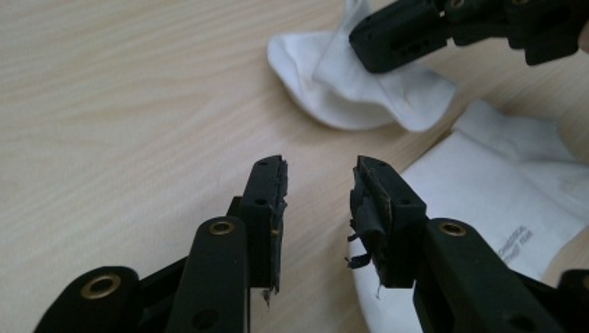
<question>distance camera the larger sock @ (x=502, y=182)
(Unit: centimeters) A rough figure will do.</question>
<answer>17 cm.</answer>
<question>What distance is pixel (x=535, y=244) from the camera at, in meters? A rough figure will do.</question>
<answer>0.16 m.</answer>
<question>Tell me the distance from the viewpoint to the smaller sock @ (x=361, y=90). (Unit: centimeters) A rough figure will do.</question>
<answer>15 cm.</answer>
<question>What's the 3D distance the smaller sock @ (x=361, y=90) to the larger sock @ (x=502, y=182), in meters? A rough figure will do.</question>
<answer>0.10 m.</answer>
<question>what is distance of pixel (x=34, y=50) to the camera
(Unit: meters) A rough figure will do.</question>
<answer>0.16 m.</answer>
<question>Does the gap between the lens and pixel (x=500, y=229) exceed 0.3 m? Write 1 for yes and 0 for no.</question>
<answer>0</answer>
